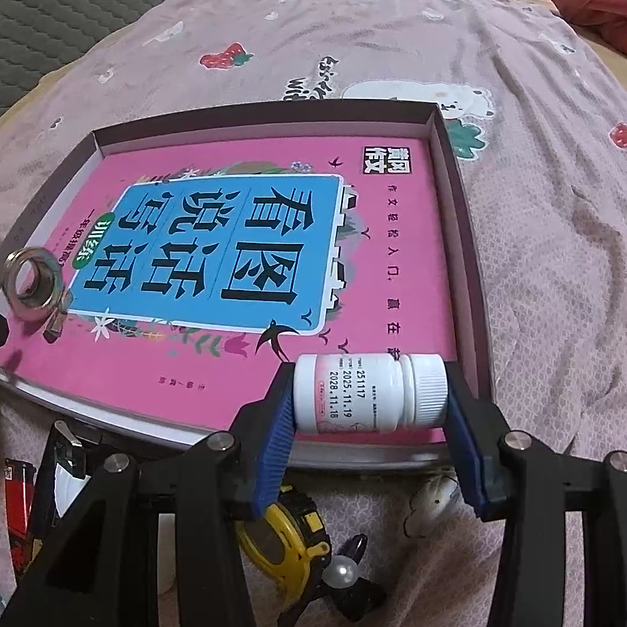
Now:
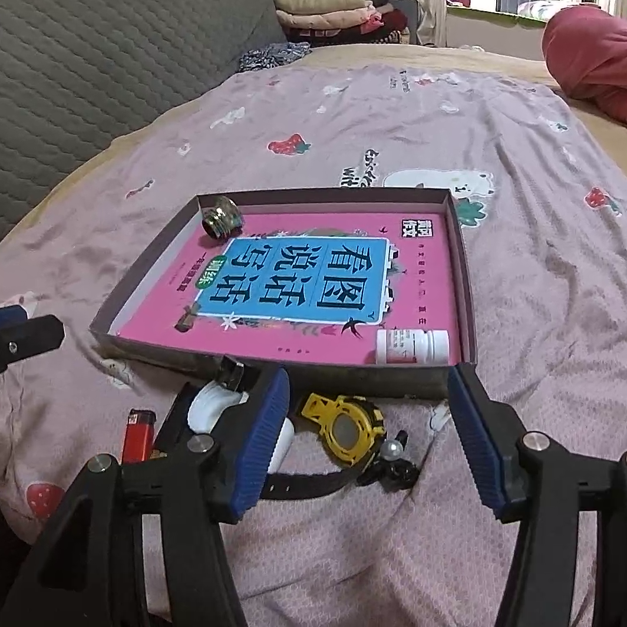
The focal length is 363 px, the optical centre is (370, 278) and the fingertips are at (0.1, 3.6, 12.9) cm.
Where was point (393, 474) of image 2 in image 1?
[345, 610]
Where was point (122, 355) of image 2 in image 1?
out of view
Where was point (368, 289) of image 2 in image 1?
[304, 264]
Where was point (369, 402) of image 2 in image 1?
[299, 493]
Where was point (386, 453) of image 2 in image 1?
[332, 580]
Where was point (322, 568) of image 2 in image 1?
out of view
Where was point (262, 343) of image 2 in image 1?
[138, 368]
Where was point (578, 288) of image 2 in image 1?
[625, 268]
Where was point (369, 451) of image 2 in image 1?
[303, 586]
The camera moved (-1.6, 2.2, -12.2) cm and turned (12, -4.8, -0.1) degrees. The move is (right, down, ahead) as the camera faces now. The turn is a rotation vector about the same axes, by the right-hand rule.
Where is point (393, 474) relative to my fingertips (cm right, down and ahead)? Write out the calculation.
Match in image 1: (345, 610)
Lens distortion: too large to triangulate
Depth by eye: about 18.8 cm
Right of the camera: about 1.3 cm
Down from the camera: about 11.4 cm
Offset = (right, down, depth) - fingertips = (1.3, 11.4, 18.8) - (0.1, 3.6, 12.9) = (1.2, 7.8, 5.9) cm
If I closed now, would that point be between the fingertips? no
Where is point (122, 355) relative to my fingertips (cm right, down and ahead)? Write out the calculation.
Match in image 1: out of view, so can't triangulate
Depth by eye: about 24.3 cm
Right of the camera: about -20.4 cm
Down from the camera: about 6.3 cm
Offset = (right, down, depth) - fingertips = (-20.4, 6.3, 24.3) - (0.1, 3.6, 12.9) = (-20.5, 2.7, 11.4) cm
If I closed now, would that point be between the fingertips? no
